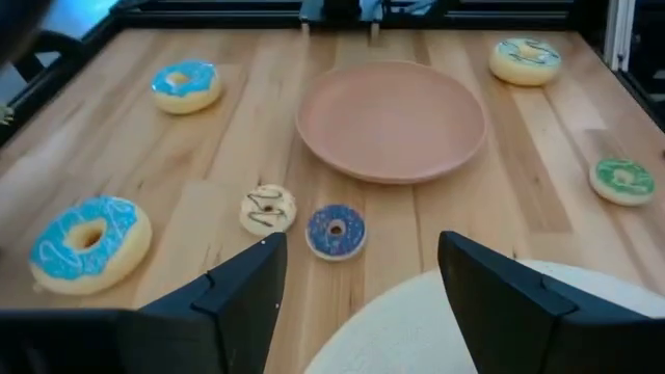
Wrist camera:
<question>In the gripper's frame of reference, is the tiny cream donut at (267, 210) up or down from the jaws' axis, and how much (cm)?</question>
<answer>5.5 centimeters down</answer>
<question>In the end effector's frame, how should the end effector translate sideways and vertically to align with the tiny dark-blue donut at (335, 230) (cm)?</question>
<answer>1.1 centimeters left; 6.7 centimeters down</answer>
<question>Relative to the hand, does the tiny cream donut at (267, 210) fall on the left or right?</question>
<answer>left</answer>
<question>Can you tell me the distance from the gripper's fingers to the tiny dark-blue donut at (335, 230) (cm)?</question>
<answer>around 16.3 centimeters</answer>
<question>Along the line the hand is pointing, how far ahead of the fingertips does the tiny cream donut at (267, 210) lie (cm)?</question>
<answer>around 16.1 centimeters</answer>
